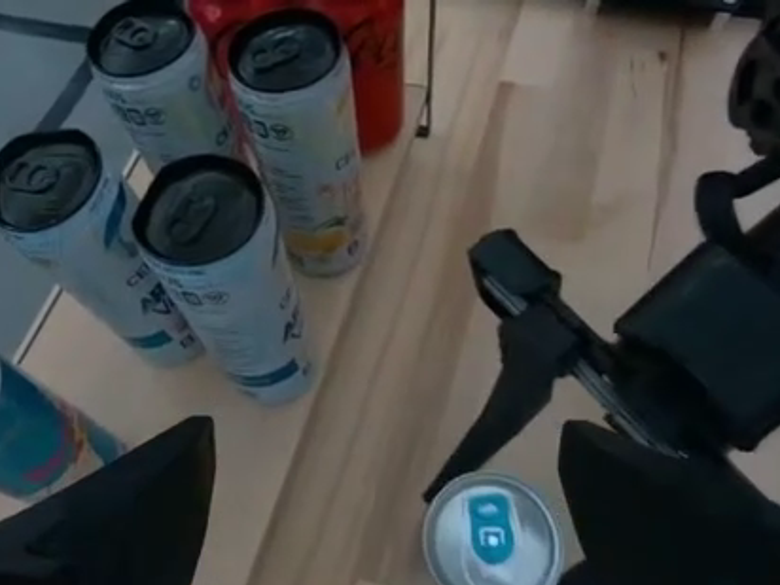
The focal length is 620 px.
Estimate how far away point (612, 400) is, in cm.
23.0
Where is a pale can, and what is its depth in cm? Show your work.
Location: (148, 50)
Edge pixels: (113, 107), (211, 68)
Span in the image = √((211 − 113)² + (107 − 68)²) = 105 px
True span ≈ 5.2 cm
Distance = focal length × true span / span in the image = 620 × 5.2 / 105 = 30.7 cm
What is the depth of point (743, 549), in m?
0.066
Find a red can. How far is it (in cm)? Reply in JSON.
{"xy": [375, 74], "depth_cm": 38.3}
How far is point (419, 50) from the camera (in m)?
0.555
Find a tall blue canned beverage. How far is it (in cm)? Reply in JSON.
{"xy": [55, 199], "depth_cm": 25.5}
